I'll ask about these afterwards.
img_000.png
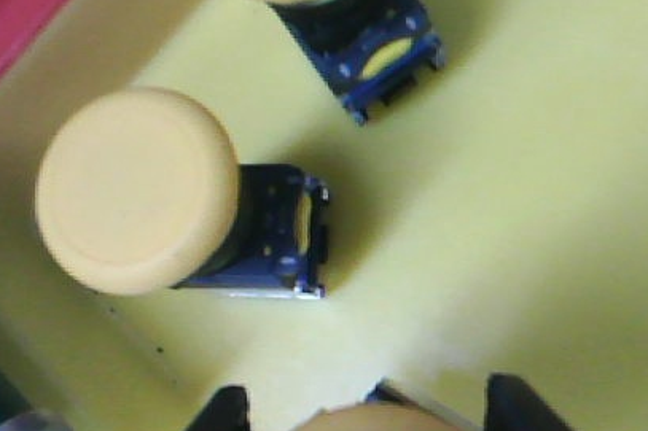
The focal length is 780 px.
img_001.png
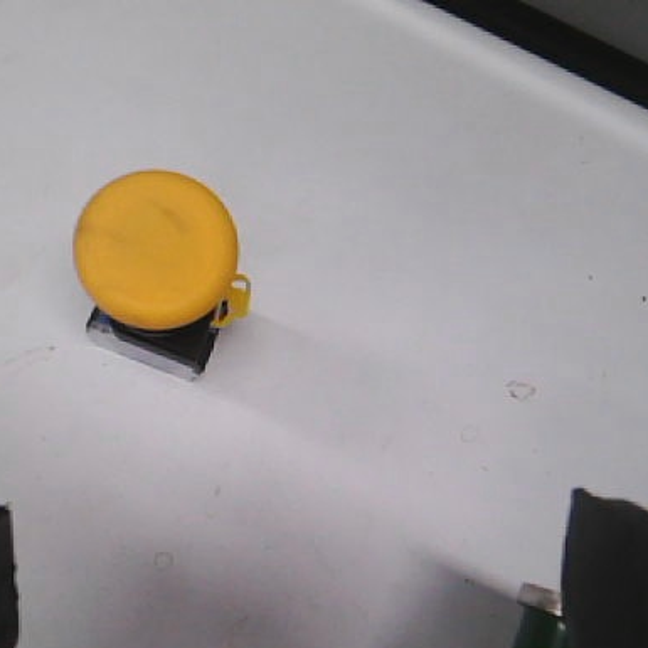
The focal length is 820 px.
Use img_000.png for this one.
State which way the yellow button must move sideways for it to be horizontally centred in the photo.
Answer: right
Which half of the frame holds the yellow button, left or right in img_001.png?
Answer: left
